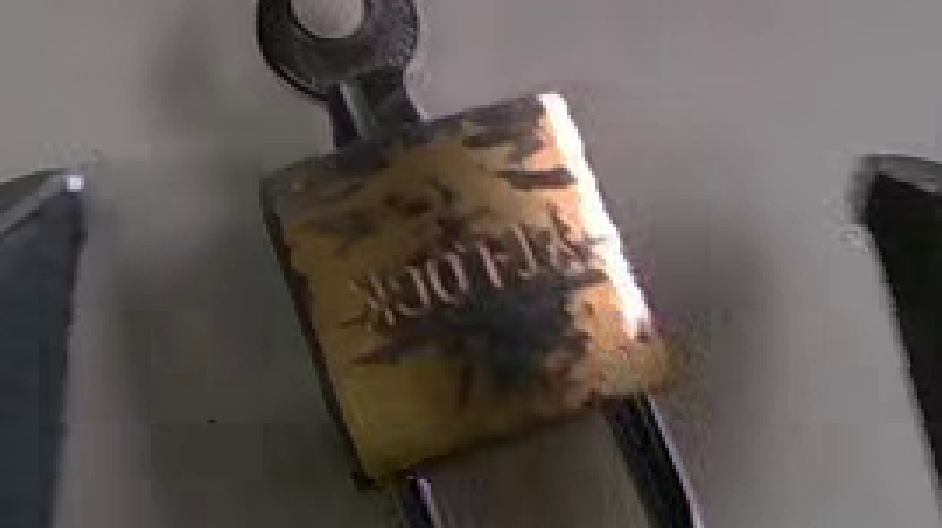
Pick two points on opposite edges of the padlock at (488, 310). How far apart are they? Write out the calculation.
Physical span ≈ 2.2 cm
Opposite edges: (323, 378), (624, 255)
Apparent span = √((624 - 323)² + (378 - 255)²) = 325 px
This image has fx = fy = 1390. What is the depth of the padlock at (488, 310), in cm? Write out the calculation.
Depth = focal length × physical span / apparent span = 1390 × 2.2 / 325 = 9.4 cm
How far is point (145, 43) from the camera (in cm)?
11.3
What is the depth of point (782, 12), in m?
0.118
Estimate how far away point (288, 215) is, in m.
0.095
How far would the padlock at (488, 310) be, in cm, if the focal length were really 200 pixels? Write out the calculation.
Depth = focal length × physical span / apparent span = 200 × 2.2 / 325 = 1.4 cm
